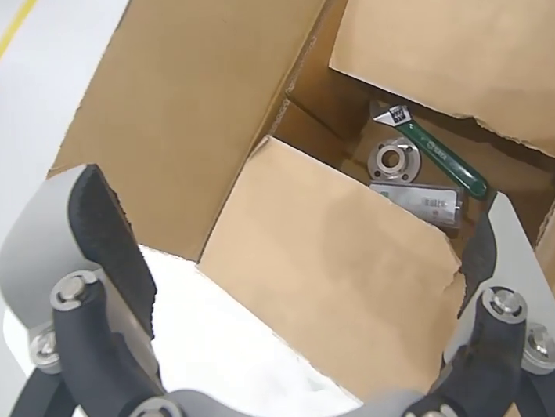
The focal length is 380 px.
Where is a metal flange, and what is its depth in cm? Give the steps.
Pixel: (392, 159)
Edges: (367, 160), (422, 160)
Size in the image = 422 - 367 = 55 px
Actual size ≈ 5.5 cm
Distance from the camera = focal length × actual size / size in the image = 380 × 5.5 / 55 = 38.0 cm
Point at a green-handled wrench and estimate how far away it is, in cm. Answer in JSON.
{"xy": [437, 150], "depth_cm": 35.8}
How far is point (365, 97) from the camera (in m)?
0.383
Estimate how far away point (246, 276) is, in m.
0.276
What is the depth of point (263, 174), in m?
0.284
